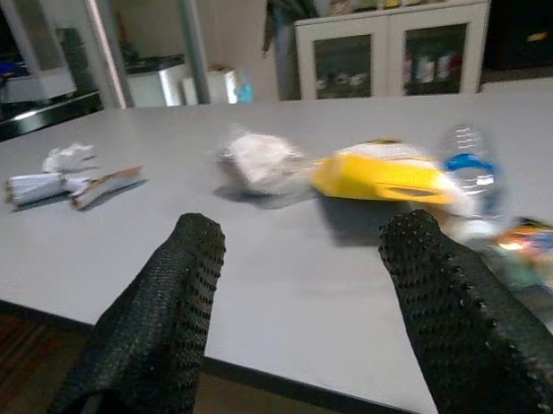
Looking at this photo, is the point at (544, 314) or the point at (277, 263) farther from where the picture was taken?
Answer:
The point at (277, 263).
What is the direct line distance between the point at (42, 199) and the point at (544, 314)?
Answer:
About 50.3 cm.
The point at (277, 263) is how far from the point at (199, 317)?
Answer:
About 19.9 cm.
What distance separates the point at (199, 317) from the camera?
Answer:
About 7.8 cm.
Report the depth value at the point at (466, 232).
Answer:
About 22.6 cm.
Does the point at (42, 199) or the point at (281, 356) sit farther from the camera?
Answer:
The point at (42, 199).
